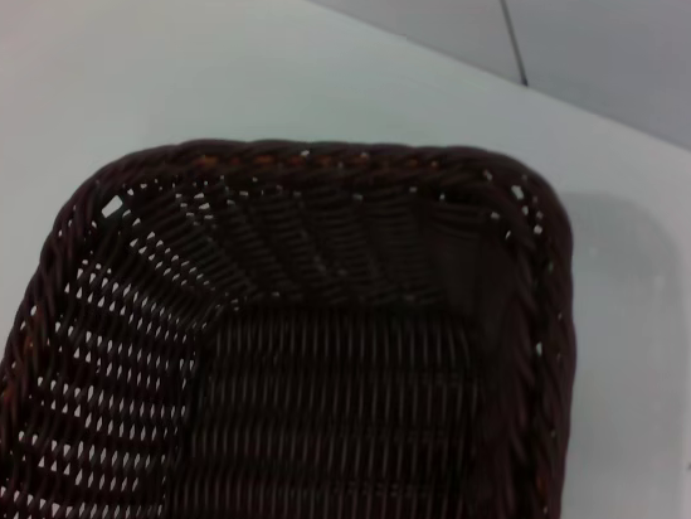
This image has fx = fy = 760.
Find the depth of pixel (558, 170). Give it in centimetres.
44 centimetres.
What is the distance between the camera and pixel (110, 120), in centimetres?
52 centimetres.
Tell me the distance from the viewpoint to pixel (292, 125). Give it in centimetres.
48 centimetres.
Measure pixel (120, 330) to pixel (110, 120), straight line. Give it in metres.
0.19 metres.
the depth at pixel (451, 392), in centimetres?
41 centimetres.
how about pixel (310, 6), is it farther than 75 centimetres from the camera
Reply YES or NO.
NO.
